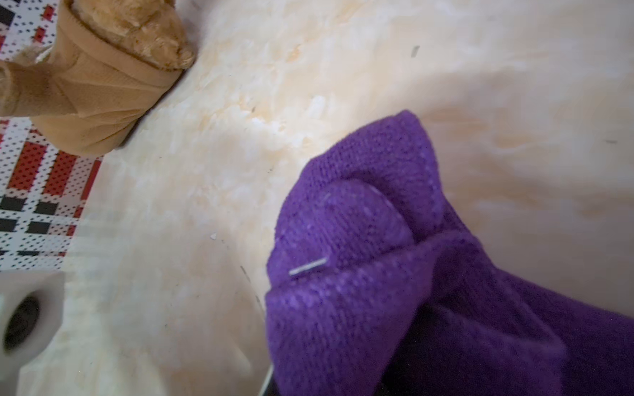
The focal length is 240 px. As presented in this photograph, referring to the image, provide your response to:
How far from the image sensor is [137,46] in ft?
0.78

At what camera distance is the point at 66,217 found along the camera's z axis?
0.42 metres

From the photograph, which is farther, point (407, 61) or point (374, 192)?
point (407, 61)

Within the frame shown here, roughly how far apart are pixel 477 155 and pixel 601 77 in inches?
1.85

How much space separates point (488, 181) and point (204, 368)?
19.9 centimetres

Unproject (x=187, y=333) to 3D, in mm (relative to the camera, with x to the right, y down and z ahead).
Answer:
(-97, 95, 184)

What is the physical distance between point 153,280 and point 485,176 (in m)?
0.27

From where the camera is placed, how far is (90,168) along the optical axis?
1.395 ft

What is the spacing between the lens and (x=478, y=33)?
11.5 centimetres

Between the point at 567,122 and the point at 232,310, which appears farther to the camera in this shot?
the point at 232,310

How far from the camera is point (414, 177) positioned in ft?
0.22

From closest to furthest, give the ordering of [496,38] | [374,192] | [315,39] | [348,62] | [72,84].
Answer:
[374,192], [496,38], [348,62], [315,39], [72,84]

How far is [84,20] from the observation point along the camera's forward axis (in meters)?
0.22

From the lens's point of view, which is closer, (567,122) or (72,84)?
(567,122)

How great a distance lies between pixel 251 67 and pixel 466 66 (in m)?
0.17

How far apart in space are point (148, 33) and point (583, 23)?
32.1 cm

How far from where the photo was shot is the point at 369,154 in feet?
0.23

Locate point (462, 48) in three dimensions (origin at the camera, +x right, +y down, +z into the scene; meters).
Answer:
(0.072, -0.069, 0.118)

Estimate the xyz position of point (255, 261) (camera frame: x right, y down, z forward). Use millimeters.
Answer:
(-41, 39, 162)

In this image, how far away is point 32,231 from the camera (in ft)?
1.32

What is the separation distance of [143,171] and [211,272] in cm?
19.0

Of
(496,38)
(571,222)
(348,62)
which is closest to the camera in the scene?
(571,222)

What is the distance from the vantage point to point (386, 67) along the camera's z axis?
13.9 centimetres
